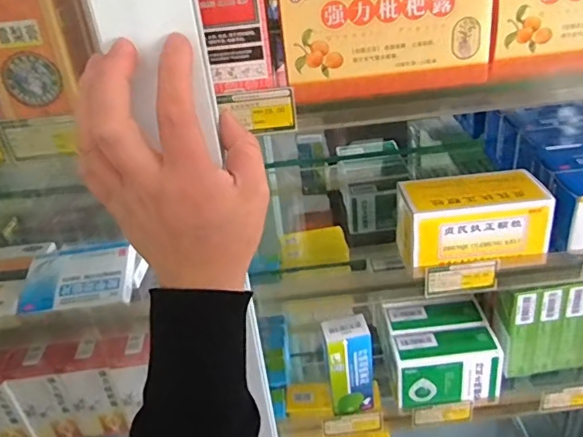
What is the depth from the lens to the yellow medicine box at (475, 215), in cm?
51.2
